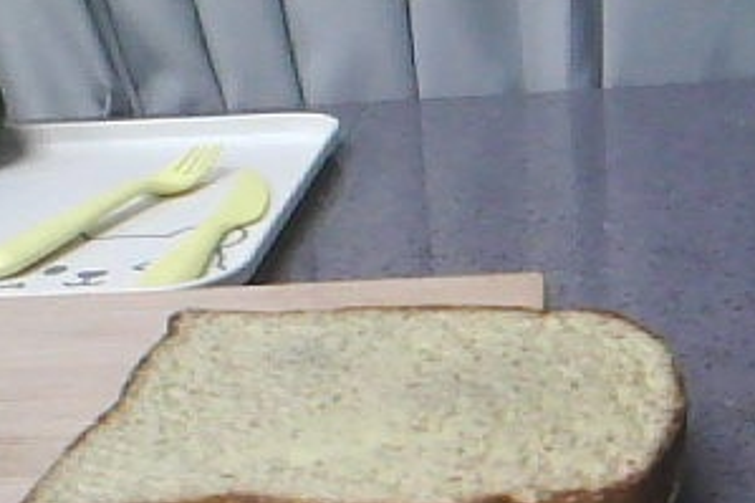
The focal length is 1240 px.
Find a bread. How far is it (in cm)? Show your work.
Location: (352, 448)
Edge pixels: (66, 450), (679, 445)
Apparent size = sqrt((679 - 66)^2 + (450 - 445)^2) = 613 px
Real size: about 13.8 cm
Depth = focal length * real size / apparent size = 1240 * 13.8 / 613 = 27.9 cm
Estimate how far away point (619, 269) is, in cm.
46.5
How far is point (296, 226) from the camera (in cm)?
54.4
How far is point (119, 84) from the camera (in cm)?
76.8
